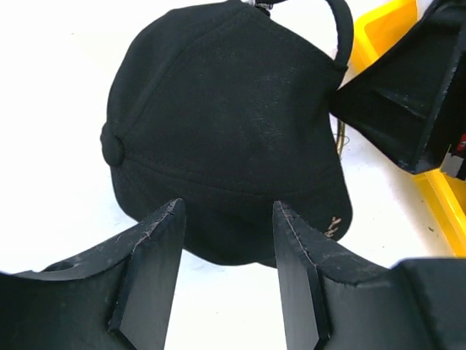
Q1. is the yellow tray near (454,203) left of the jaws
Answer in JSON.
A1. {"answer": false}

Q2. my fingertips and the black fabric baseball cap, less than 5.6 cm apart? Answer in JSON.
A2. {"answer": true}

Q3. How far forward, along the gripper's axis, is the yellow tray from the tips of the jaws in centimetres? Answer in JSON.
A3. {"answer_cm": 10.3}

